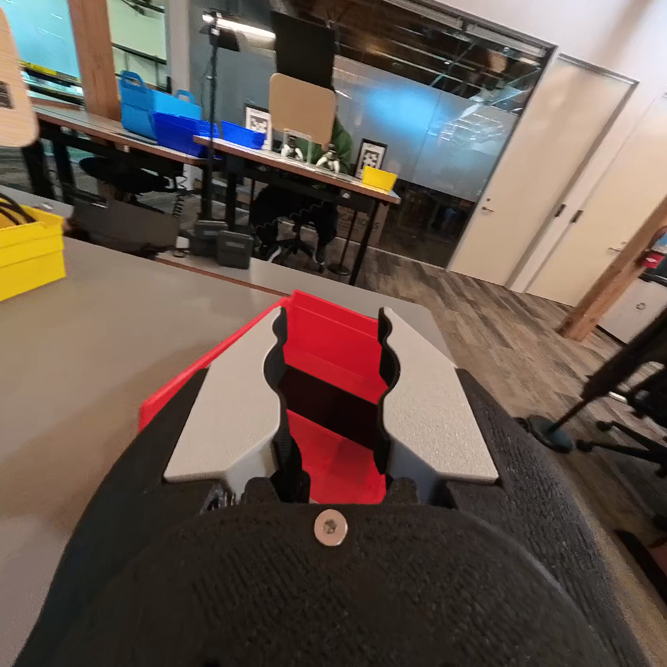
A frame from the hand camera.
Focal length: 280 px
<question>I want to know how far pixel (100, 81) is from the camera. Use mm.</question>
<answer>2173 millimeters</answer>
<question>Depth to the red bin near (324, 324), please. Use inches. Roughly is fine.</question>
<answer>17 inches</answer>
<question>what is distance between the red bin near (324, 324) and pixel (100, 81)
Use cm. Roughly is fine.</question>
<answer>316 centimeters</answer>
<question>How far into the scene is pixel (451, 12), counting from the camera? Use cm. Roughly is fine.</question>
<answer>273 centimeters</answer>
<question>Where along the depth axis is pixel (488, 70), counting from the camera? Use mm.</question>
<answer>2983 millimeters</answer>
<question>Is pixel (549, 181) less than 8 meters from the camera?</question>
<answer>yes</answer>
